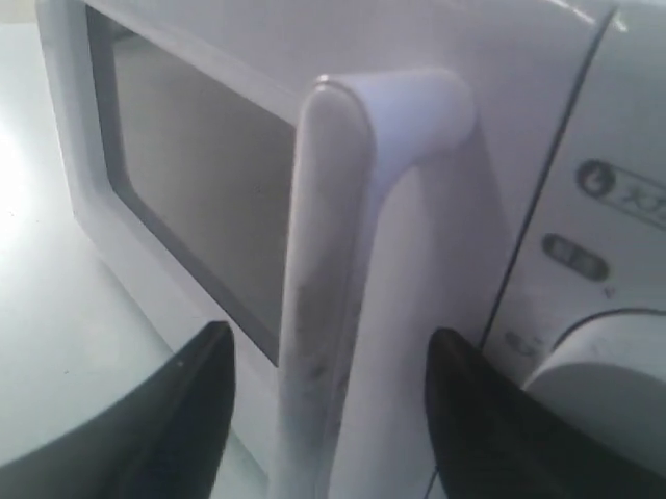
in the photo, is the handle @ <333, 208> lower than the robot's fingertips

no

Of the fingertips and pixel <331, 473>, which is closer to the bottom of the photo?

pixel <331, 473>

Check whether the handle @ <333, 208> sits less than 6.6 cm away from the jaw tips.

yes

